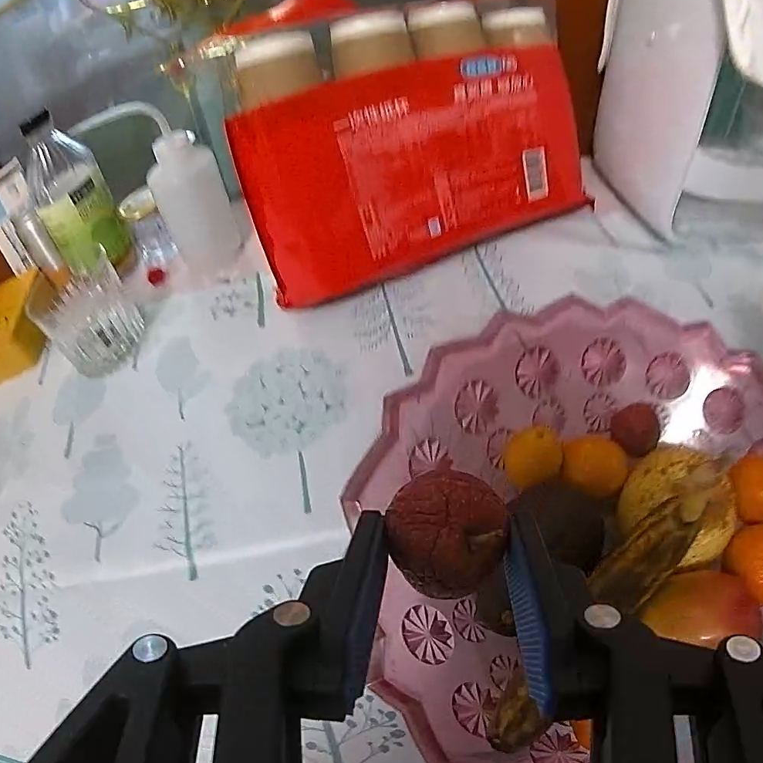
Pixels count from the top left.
If two balls were rolled at equal speed straight from the camera, one to the wrinkled dark-red fruit at (447,522) and one to the small orange at (756,553), which object would be hit first, the small orange at (756,553) or the wrinkled dark-red fruit at (447,522)?
[a] the wrinkled dark-red fruit
[b] the small orange
a
Sweeping across the image from its left edge, which of the wrinkled dark-red fruit at (447,522) or the small orange at (756,553) would the gripper draw level with first?
[a] the wrinkled dark-red fruit
[b] the small orange
a
Would the small orange at (756,553) need a longer hook than the wrinkled dark-red fruit at (447,522) to pull it in to the camera?
[a] no
[b] yes
b
Reading the objects left to right like words in a sentence, does the wrinkled dark-red fruit at (447,522) come after or before the small orange at (756,553)?
[a] before
[b] after
a
